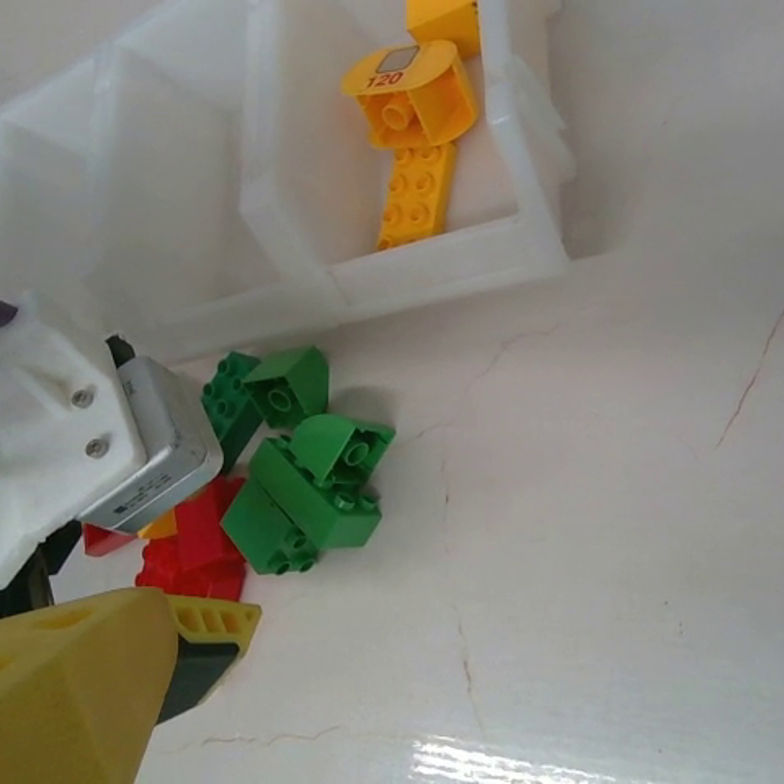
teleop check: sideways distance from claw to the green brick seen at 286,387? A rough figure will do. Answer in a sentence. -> The left/right displacement of the green brick seen at 286,387 relative to the tool tip is 10cm left.
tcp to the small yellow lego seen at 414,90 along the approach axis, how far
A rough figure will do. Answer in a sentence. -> Ignoring sideways offset, the small yellow lego seen at 414,90 is ahead of the fingertips along the gripper's pointing direction by 25cm.
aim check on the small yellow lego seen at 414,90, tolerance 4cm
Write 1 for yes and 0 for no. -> 0
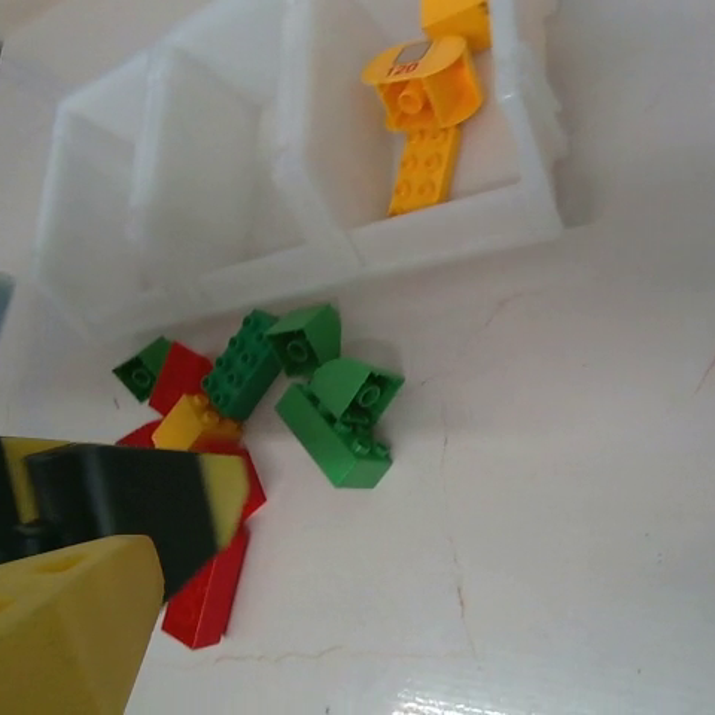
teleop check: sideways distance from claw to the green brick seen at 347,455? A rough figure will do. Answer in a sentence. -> The left/right displacement of the green brick seen at 347,455 relative to the tool tip is 5cm left.
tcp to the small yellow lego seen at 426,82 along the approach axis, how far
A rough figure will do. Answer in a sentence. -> Ignoring sideways offset, the small yellow lego seen at 426,82 is ahead of the fingertips along the gripper's pointing direction by 26cm.
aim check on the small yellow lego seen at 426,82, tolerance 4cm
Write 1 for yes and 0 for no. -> 0
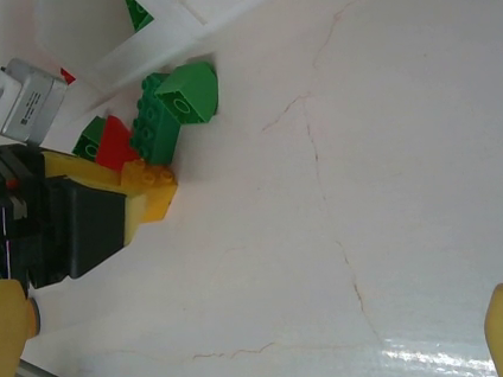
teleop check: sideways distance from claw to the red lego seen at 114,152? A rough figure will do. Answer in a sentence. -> The left/right displacement of the red lego seen at 114,152 relative to the tool tip is 12cm left.
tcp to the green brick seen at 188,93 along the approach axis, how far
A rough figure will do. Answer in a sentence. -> Ignoring sideways offset, the green brick seen at 188,93 is ahead of the fingertips along the gripper's pointing direction by 21cm.
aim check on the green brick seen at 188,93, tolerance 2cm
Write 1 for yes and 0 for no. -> 0
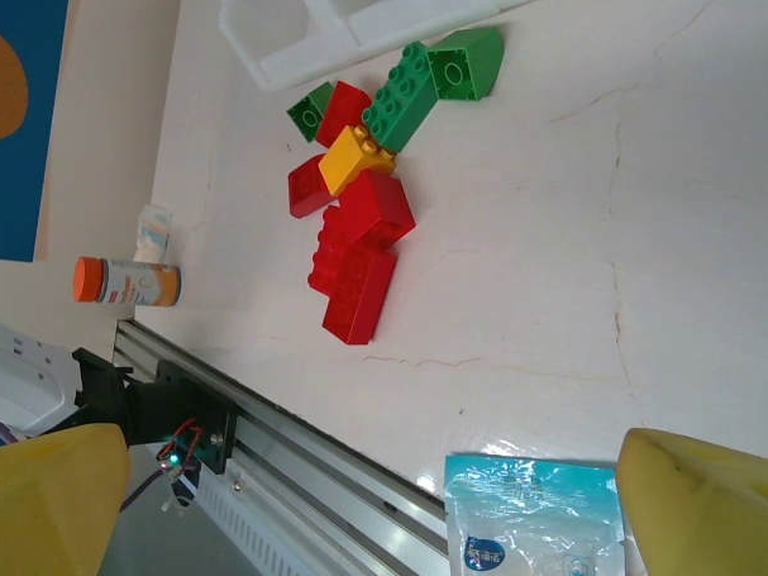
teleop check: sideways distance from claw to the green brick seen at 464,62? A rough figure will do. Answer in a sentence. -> The left/right displacement of the green brick seen at 464,62 relative to the tool tip is 5cm right.
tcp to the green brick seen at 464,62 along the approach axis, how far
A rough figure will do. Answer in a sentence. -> Ignoring sideways offset, the green brick seen at 464,62 is ahead of the fingertips along the gripper's pointing direction by 23cm.
